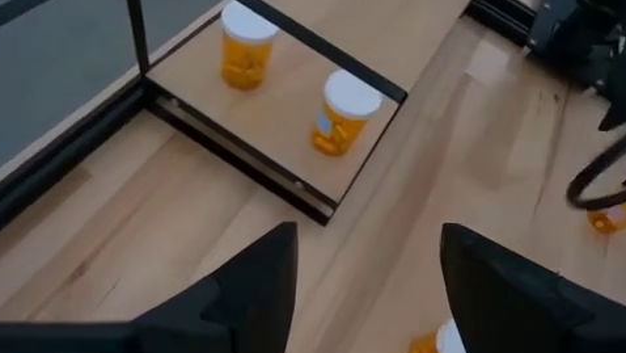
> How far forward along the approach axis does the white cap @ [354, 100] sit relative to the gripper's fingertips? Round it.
22 cm.
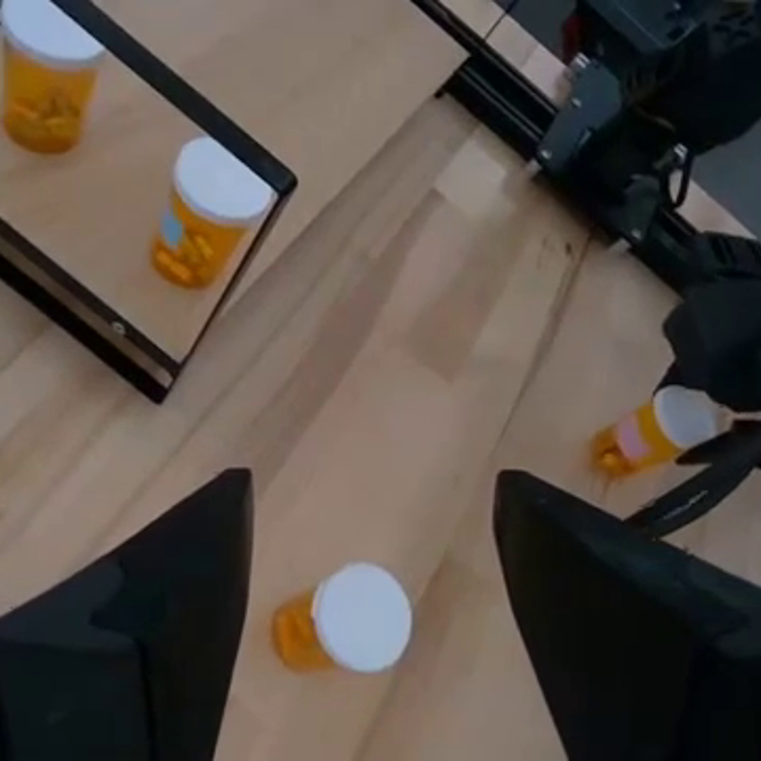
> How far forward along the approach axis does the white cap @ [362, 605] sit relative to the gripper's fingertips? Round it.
15 cm.
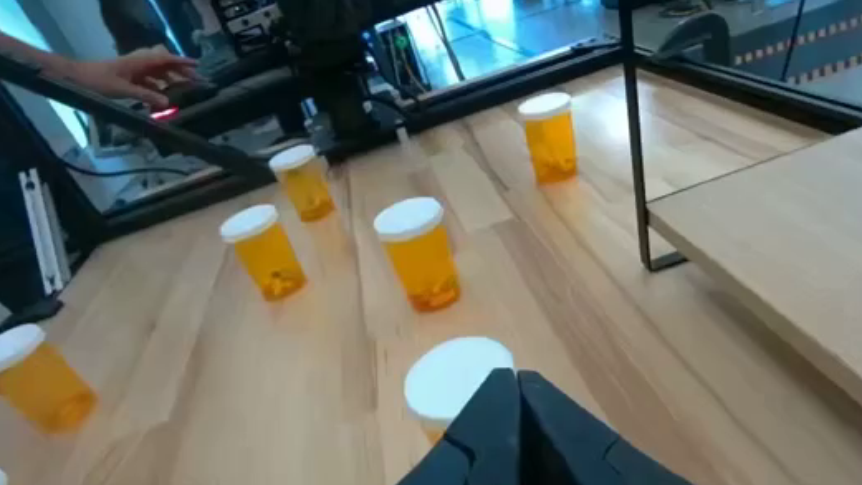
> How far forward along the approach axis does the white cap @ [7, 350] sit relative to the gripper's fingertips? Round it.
21 cm.
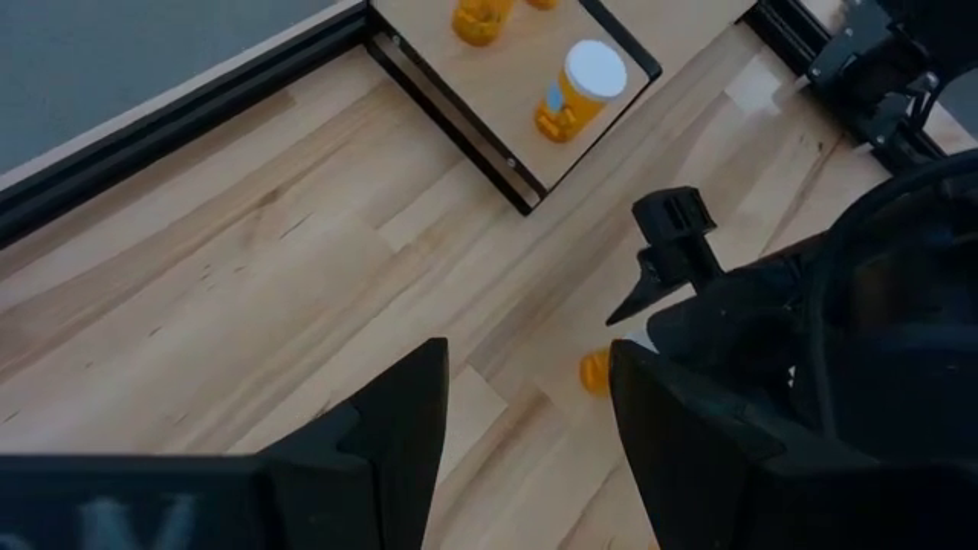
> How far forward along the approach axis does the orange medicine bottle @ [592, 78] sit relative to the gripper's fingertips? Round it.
26 cm.
